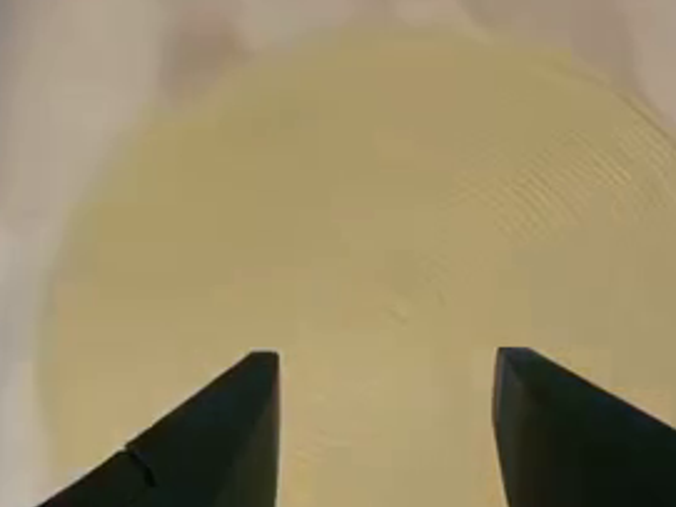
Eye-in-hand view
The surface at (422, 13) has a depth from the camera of 50.5 cm.
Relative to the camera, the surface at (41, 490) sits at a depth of 38.9 cm.
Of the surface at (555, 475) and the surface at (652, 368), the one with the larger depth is the surface at (652, 368).
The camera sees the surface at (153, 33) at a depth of 50.7 cm.
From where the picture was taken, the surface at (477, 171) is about 45.5 cm away.
